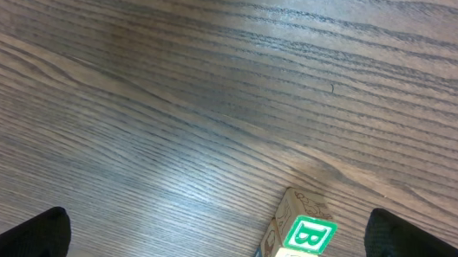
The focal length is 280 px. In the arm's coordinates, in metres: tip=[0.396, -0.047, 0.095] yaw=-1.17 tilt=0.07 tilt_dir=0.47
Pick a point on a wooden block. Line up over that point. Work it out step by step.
Wooden block: at (302, 215)
Spot straight below the gripper: (213, 117)
Error right in the image ≈ 0.059 m
Error up in the image ≈ -0.058 m
Image right, in the arm's axes = (cos(yaw), sin(yaw)) = (cos(-1.17), sin(-1.17)) = (0.390, -0.921)
Image up, in the arm's axes = (-sin(yaw), cos(yaw)) = (0.921, 0.390)
Move = error right × image right + error up × image up = 0.059 × (0.390, -0.921) + (-0.058) × (0.921, 0.390) = (-0.030, -0.077) m
Target = tip + move = (0.396, -0.047) + (-0.030, -0.077) = (0.366, -0.124) m
Length of the move = √((-0.030)² + (-0.077)²) = 0.083 m
Lined up before moving (within 0.02 m)? 0.083 ≥ 0.02, so no
